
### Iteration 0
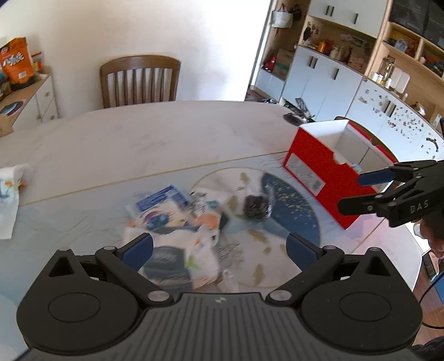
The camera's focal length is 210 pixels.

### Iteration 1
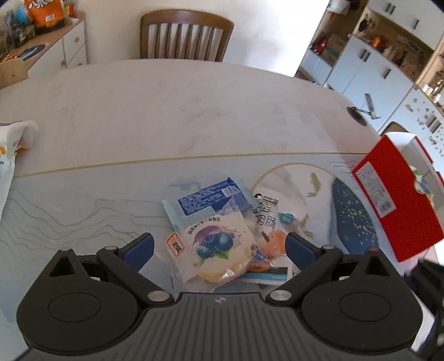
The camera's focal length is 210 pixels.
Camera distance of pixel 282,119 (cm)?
Approximately 36.7 cm.
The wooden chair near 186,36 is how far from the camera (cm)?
Close to 82.6 cm.
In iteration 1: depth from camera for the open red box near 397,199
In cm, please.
The open red box near 397,199 sits about 25.1 cm away.
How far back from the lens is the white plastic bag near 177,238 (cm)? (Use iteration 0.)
Close to 22.3 cm.
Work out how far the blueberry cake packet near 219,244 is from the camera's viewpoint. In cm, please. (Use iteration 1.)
16.6 cm, roughly.
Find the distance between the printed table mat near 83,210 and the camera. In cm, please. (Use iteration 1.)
The camera is 19.1 cm from the printed table mat near 83,210.
